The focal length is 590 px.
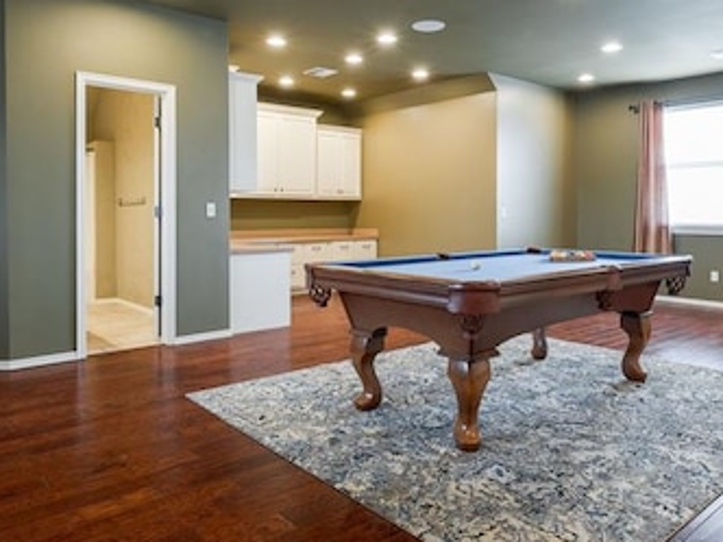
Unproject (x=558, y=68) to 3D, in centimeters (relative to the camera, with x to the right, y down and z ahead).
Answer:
(224, -233, 649)

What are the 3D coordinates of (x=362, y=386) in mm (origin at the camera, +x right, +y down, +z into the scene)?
(6, 667, 3556)

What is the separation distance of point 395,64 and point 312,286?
3959 millimetres

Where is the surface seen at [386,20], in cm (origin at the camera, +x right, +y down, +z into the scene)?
(21, -215, 482)

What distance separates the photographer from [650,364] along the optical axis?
4170 millimetres

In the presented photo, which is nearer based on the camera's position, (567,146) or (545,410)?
(545,410)

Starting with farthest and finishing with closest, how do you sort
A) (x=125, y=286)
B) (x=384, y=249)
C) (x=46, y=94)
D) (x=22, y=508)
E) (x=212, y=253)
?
(x=384, y=249)
(x=125, y=286)
(x=212, y=253)
(x=46, y=94)
(x=22, y=508)

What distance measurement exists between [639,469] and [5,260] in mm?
3930

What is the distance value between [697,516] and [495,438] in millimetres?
883

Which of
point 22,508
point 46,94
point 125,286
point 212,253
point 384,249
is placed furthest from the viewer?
point 384,249

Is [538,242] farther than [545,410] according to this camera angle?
Yes

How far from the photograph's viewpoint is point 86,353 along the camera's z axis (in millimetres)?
4376

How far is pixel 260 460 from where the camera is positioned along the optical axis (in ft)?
8.65

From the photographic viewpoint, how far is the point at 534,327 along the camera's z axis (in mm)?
2979

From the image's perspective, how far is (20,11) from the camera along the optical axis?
12.5ft

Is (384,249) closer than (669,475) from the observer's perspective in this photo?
No

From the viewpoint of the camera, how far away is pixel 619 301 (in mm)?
3617

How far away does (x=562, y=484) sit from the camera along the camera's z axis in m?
2.40

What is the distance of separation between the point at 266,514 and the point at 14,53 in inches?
138

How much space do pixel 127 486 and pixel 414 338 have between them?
9.66ft

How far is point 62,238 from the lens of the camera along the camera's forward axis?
13.6 ft

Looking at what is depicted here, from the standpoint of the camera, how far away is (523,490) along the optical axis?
2.34 meters

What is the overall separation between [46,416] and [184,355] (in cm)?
133
